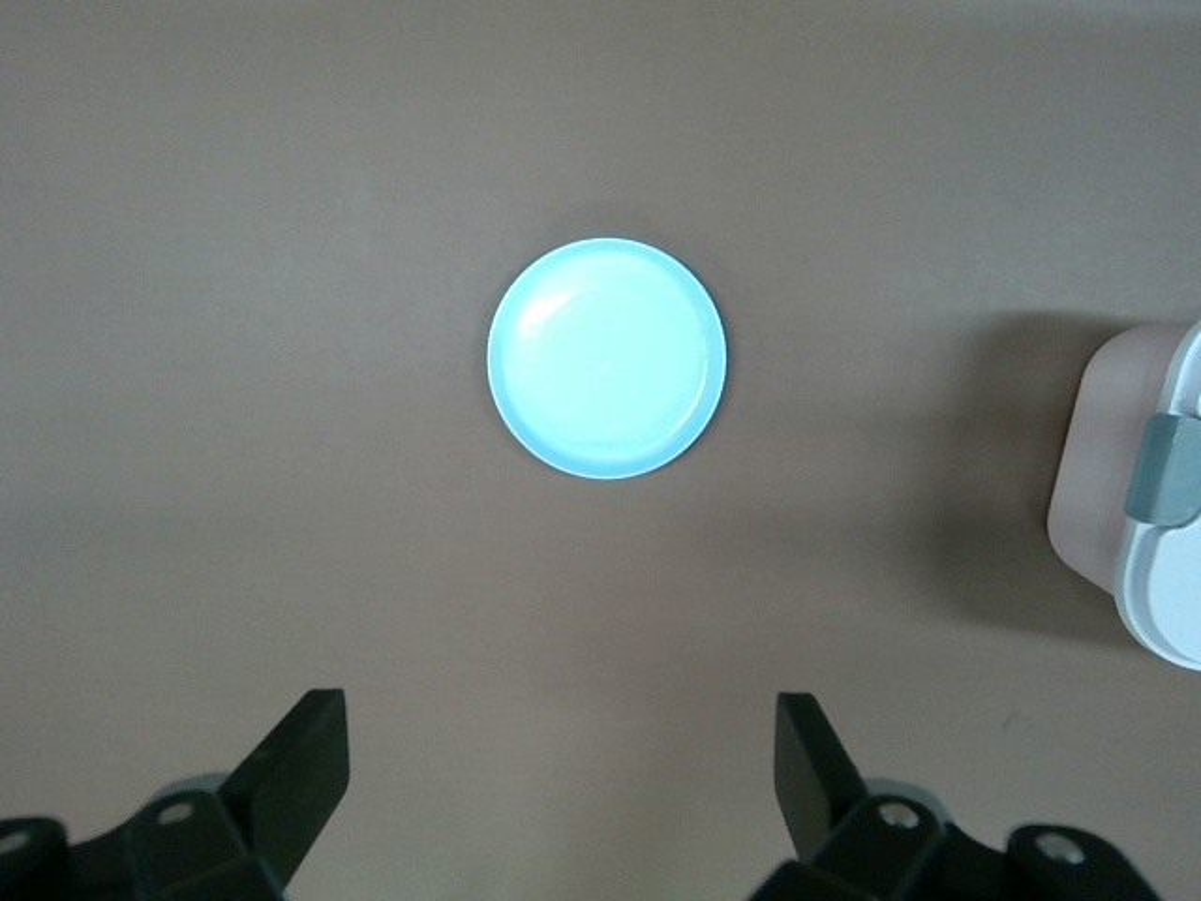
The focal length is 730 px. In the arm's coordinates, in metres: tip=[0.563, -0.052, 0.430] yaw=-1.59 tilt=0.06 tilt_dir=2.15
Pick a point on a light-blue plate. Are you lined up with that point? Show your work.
Light-blue plate: pixel (607, 342)
Spot straight below the gripper: (620, 472)
Offset right in the image ≈ -0.010 m
Offset up in the image ≈ 0.103 m
Image right, in the arm's axes = (cos(yaw), sin(yaw)) = (cos(-1.59), sin(-1.59)) = (-0.019, -1.000)
Image up, in the arm's axes = (-sin(yaw), cos(yaw)) = (1.000, -0.019)
Move = offset right × image right + offset up × image up = -0.010 × (-0.019, -1.000) + 0.103 × (1.000, -0.019) = (0.103, 0.008) m
Goal = tip + move = (0.563, -0.052) + (0.103, 0.008) = (0.666, -0.044) m
Distance to move = √(0.103² + 0.008²) = 0.103 m
Lined up (within 0.02 m)? 0.103 ≥ 0.02, so no
